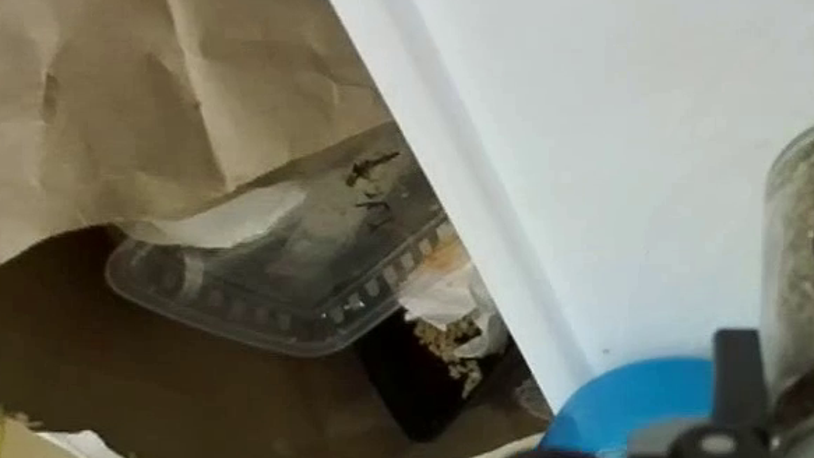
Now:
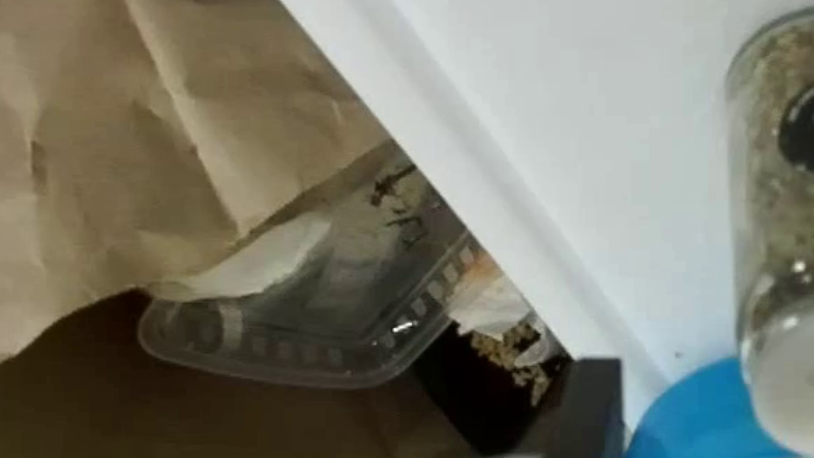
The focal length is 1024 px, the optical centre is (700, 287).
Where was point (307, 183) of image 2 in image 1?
[296, 153]
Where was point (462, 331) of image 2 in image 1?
[408, 317]
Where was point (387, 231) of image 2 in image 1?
[355, 211]
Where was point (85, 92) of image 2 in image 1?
[104, 38]
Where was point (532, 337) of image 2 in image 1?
[473, 332]
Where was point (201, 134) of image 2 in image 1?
[206, 93]
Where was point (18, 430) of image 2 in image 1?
out of view
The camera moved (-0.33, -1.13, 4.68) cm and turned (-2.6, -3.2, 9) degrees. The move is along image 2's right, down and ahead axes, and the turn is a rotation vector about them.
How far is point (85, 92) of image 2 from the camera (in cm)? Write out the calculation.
In image 1: (104, 38)
Lens distortion: small
Corrected for the turn = (104, 38) rotated by (2.6, 3.2, -9) degrees = (139, 87)
Parallax in x = 139 − 85 = 54 px
Pixels from centre = 139 − 700 = -561 px
Depth = (focal length × move right − pixels from centre × move ahead) ÷ parallax = (1024 × (-0.33) − (-561) × 4.68) ÷ 54 = (-337.92 − (-2625.48)) ÷ 54 = 2287.56 ÷ 54 = 42.4 cm
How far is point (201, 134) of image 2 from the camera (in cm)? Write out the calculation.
In image 1: (206, 93)
Lens distortion: small
Corrected for the turn = (206, 93) rotated by (2.6, 3.2, -9) degrees = (244, 124)
Parallax in x = 244 − 201 = 43 px
Pixels from centre = 244 − 700 = -456 px
Depth = (focal length × move right − pixels from centre × move ahead) ÷ parallax = (1024 × (-0.33) − (-456) × 4.68) ÷ 43 = (-337.92 − (-2134.08)) ÷ 43 = 1796.16 ÷ 43 = 41.8 cm
